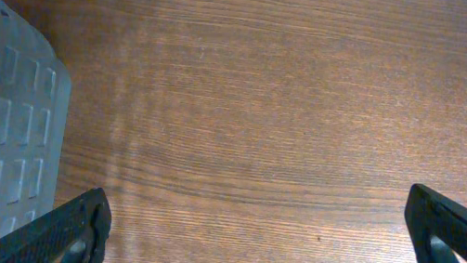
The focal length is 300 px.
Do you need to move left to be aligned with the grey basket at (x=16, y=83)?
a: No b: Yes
b
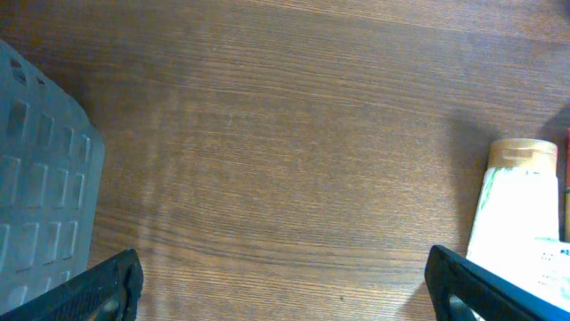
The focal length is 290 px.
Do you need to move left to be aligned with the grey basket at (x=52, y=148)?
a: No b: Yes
b
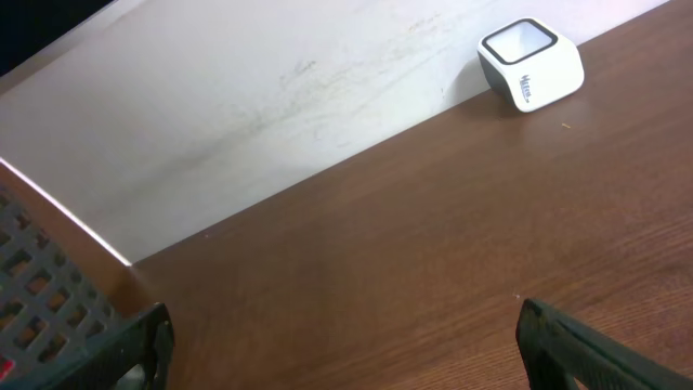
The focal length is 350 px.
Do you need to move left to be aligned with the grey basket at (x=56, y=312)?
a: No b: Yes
b
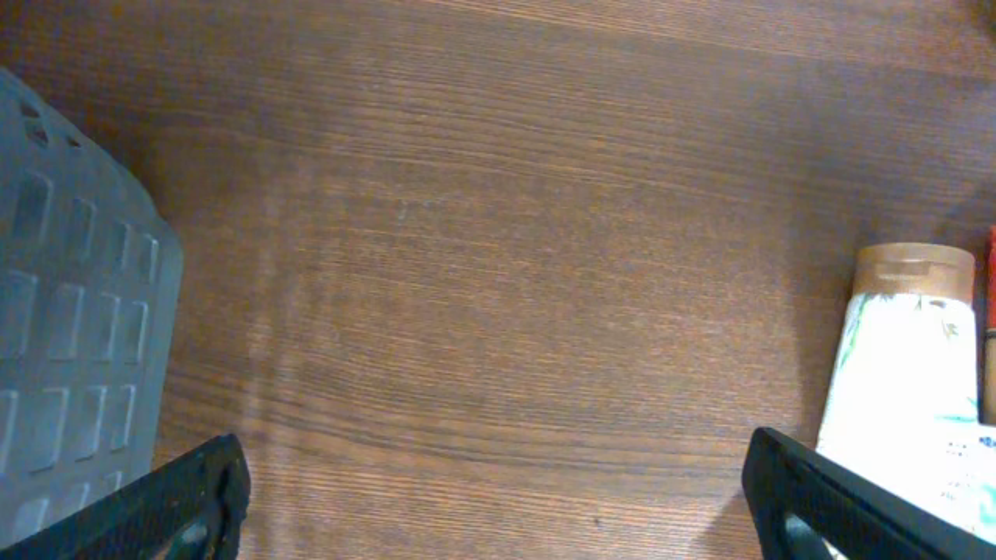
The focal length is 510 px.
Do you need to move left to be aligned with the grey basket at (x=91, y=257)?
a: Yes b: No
a
